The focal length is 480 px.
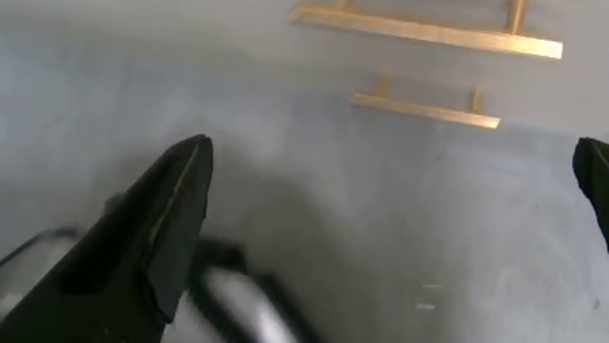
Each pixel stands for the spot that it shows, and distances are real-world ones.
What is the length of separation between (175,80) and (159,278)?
664mm

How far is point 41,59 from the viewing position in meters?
0.788

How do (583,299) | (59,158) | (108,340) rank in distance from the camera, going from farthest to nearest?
(59,158), (583,299), (108,340)

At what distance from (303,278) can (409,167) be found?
8.16 inches

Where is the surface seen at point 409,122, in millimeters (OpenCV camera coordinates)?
(140, -64, 628)

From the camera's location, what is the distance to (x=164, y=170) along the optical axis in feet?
0.378

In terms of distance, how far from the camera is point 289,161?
0.675 metres

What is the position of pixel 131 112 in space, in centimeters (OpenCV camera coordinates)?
(-25.0, -8.7, 74.3)

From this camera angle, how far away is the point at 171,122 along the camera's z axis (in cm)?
72.5

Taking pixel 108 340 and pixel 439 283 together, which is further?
pixel 439 283

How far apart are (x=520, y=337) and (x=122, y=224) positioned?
0.604m

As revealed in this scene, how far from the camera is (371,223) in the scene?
64.0 cm

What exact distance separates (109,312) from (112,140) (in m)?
0.714

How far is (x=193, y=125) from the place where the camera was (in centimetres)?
71.8

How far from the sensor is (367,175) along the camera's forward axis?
0.644m

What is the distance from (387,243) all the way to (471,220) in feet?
0.371

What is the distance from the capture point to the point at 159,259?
99mm

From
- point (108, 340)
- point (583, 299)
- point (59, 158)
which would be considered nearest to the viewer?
point (108, 340)

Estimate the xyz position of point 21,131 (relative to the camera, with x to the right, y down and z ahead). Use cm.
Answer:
(-42.8, -6.1, 79.0)

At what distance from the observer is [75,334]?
76 millimetres

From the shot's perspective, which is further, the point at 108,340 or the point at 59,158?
the point at 59,158

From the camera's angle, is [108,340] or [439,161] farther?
[439,161]

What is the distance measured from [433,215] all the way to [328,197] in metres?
0.141
